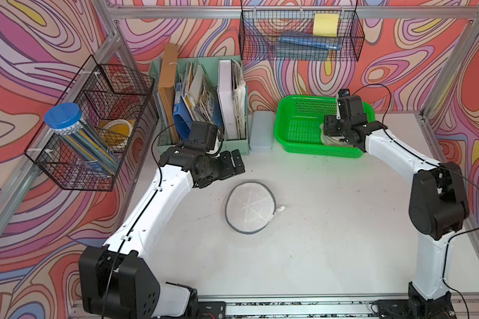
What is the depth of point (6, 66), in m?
0.583
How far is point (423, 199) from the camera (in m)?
0.527
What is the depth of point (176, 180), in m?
0.522
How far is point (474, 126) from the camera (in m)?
0.955
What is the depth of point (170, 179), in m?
0.523
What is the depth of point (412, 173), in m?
0.562
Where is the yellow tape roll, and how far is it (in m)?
(116, 133), 0.713 m
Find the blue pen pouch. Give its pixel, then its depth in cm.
(300, 40), 89.2 cm
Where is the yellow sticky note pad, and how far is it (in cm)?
(325, 25), 90.5 cm
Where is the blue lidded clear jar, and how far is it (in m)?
(66, 120), 0.578 m
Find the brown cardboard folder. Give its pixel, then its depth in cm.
(168, 79), 85.8 cm
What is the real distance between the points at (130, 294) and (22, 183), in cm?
38.8
